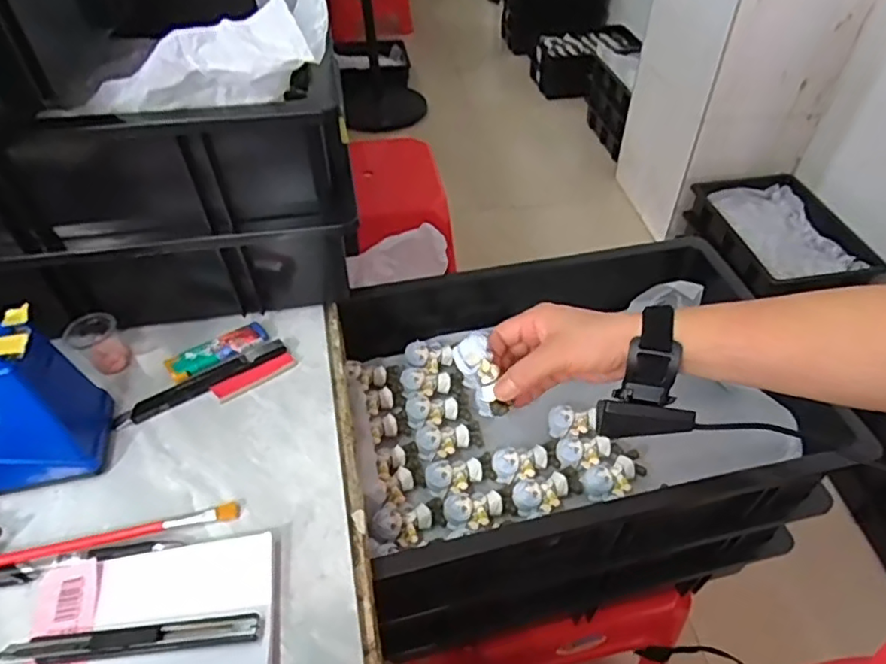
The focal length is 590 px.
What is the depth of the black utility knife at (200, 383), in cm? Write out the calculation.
Opposite edges: (113, 426), (283, 342)
True size across the line of sight ~ 14.7 cm
Apparent size = sqrt((283 - 113)**2 + (426 - 342)**2) = 190 px
Depth = focal length * true size / apparent size = 590 * 14.7 / 190 = 45.6 cm
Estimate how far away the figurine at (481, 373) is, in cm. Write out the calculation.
Opposite edges: (468, 334), (491, 417)
True size across the line of sight ~ 6.5 cm
Apparent size = sqrt((491 - 468)**2 + (417 - 334)**2) = 86 px
Depth = focal length * true size / apparent size = 590 * 6.5 / 86 = 44.6 cm
